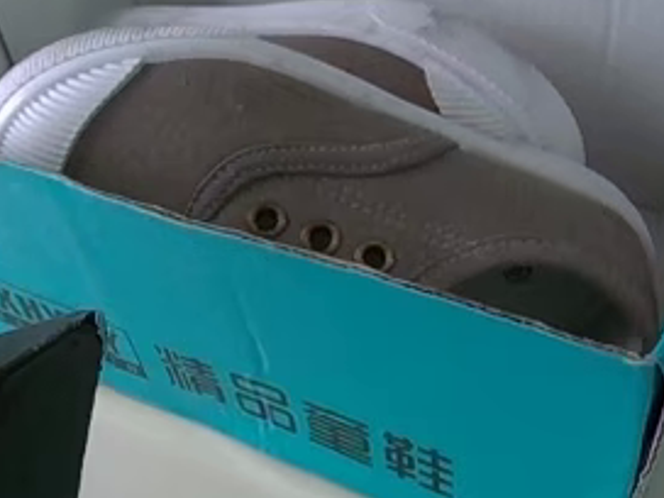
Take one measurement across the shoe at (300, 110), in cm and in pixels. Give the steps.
Physical size ≈ 12.3 cm
Edge pixels: (66, 39), (638, 213)
Size in pixels = √((638 − 66)² + (213 − 39)²) = 598 px
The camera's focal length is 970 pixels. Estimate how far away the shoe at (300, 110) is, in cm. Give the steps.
Depth = focal length × physical size ÷ size in pixels = 970 × 12.3 ÷ 598 = 20.0 cm
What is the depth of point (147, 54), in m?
0.196
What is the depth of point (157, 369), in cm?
21.4
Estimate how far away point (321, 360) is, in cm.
17.8
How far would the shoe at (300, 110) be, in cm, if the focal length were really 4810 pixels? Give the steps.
Depth = focal length × physical size ÷ size in pixels = 4810 × 12.3 ÷ 598 = 98.9 cm
